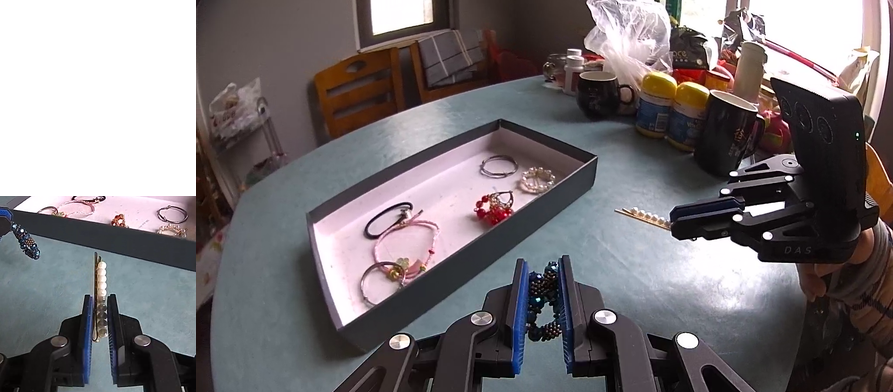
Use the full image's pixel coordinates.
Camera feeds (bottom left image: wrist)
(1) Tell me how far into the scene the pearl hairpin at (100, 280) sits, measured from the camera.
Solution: 5.3in
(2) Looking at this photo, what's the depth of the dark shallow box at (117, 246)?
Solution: 9.2in
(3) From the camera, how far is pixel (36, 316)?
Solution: 7.8in
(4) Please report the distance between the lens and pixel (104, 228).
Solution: 8.6in
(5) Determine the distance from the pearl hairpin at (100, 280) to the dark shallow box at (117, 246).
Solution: 4.4in
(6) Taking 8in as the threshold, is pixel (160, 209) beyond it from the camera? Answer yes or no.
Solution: Yes
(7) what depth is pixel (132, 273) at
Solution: 8.8in
